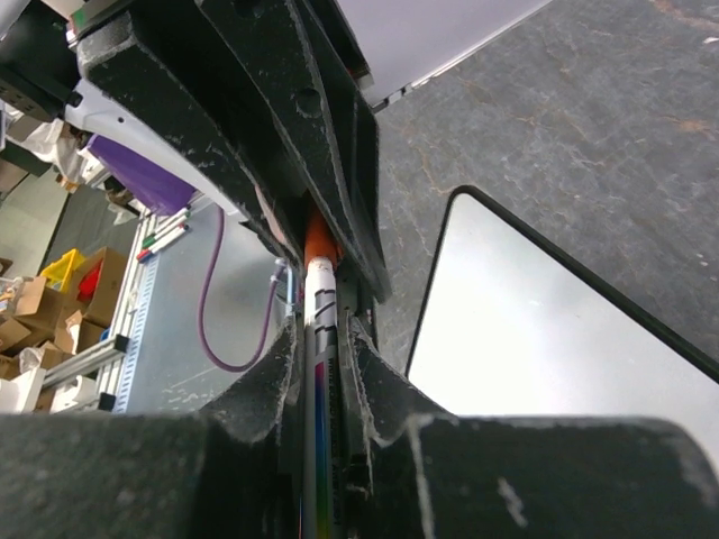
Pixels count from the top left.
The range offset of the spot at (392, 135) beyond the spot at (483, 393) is 328 millimeters.
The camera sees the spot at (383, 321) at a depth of 532 millimeters.
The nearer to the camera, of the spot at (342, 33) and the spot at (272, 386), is the spot at (272, 386).
